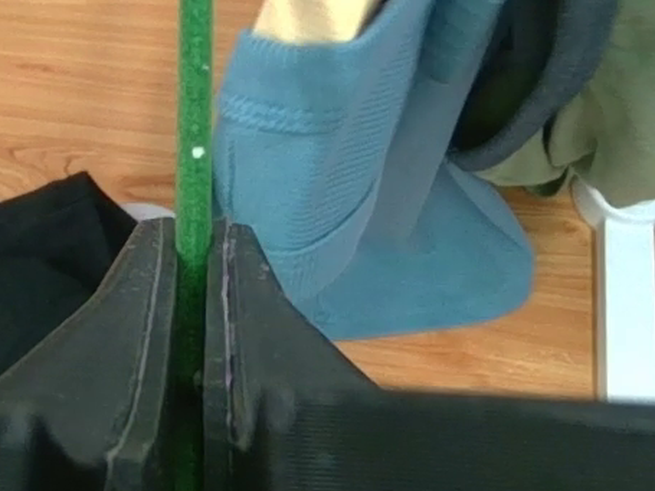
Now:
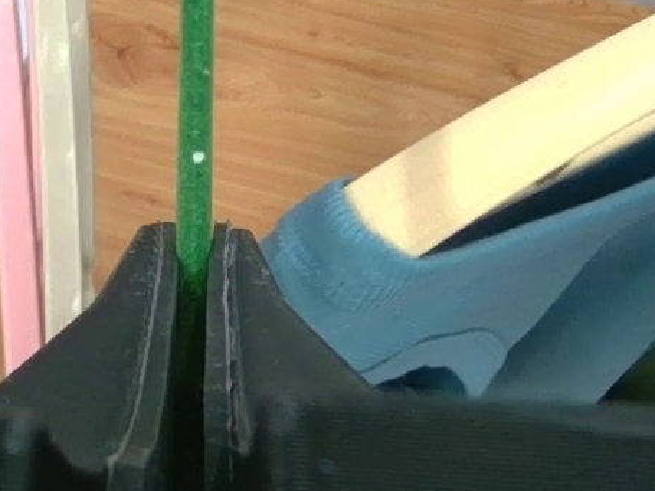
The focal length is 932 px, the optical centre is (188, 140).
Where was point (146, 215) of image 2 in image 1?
[41, 87]
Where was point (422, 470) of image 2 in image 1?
on the gripper
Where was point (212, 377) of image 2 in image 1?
on the gripper
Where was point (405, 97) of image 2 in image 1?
out of view
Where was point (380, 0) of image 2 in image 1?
out of view
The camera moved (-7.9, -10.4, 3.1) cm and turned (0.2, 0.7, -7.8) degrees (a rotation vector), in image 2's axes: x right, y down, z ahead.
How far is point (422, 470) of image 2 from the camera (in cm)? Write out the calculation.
Match in image 1: it moves with the camera, so can't triangulate
Depth by eye ≈ 3.3 cm
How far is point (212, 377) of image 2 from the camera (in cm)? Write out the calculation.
Match in image 1: it moves with the camera, so can't triangulate
Depth by eye ≈ 8.7 cm
